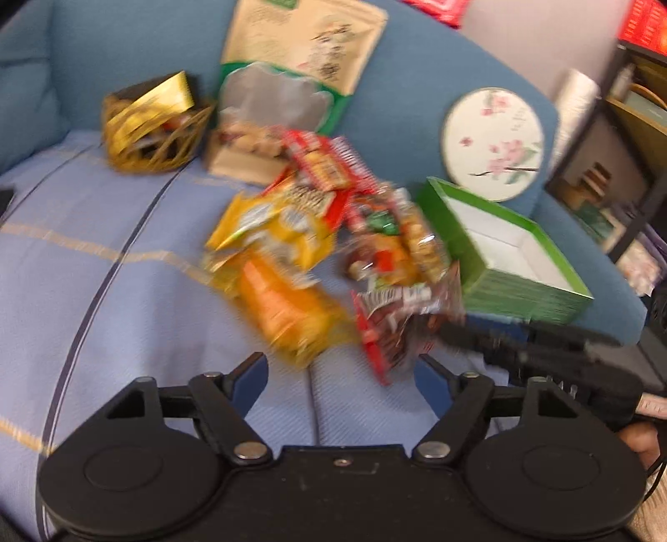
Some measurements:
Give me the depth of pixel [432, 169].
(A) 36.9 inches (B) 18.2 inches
(B) 18.2 inches
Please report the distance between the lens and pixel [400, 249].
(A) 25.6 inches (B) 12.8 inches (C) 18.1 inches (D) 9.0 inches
(B) 12.8 inches
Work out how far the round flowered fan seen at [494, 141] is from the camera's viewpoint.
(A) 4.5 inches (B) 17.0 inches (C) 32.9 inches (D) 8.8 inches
(B) 17.0 inches
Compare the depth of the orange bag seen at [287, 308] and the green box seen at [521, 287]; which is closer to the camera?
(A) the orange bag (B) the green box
(A) the orange bag
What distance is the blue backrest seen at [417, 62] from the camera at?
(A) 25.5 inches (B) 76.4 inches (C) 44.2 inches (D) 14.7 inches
(D) 14.7 inches
